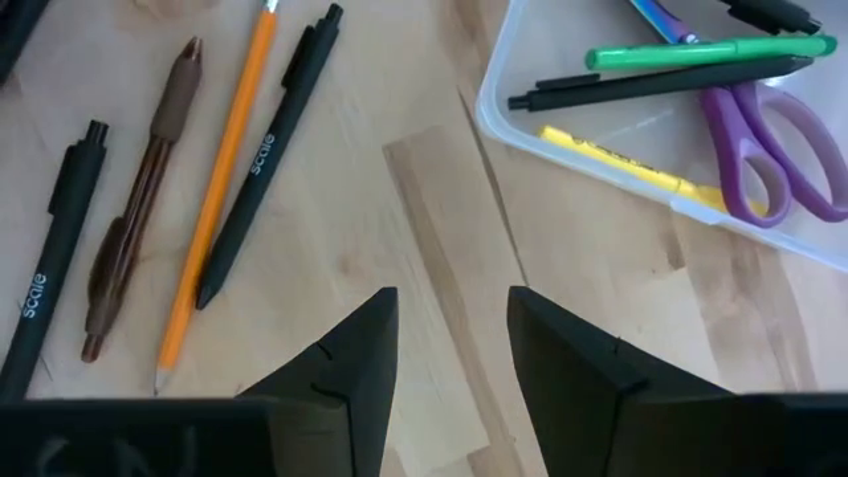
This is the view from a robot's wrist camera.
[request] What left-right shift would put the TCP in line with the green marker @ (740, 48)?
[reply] 0.139 metres to the right.
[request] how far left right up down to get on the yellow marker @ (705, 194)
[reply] 0.133 metres to the right and 0.001 metres up.
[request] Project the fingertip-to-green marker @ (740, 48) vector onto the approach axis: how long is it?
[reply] 0.125 metres.
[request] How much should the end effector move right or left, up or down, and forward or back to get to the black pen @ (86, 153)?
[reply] 0.150 metres to the left, 0.027 metres up and 0.083 metres forward.
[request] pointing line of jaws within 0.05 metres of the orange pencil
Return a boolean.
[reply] False
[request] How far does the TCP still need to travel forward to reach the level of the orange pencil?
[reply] 0.113 metres.
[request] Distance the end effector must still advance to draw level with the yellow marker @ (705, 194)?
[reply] 0.116 metres.
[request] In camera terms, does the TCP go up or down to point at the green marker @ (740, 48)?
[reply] Up.
